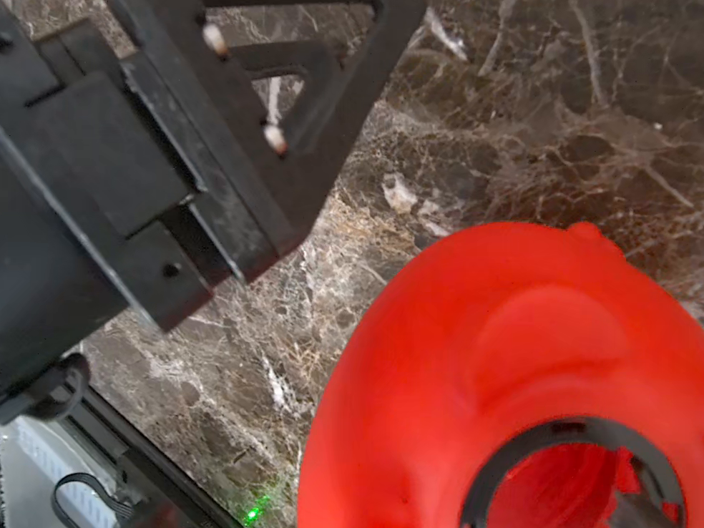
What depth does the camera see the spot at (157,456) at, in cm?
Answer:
35.6 centimetres.
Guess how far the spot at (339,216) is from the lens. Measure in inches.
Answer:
About 8.5 inches.
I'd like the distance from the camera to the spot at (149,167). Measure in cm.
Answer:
Somewhere near 9.7 centimetres.
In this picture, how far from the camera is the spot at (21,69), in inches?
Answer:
Looks like 3.5 inches.
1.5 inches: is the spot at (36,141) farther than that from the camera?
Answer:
yes
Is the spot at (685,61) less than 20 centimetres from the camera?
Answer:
yes
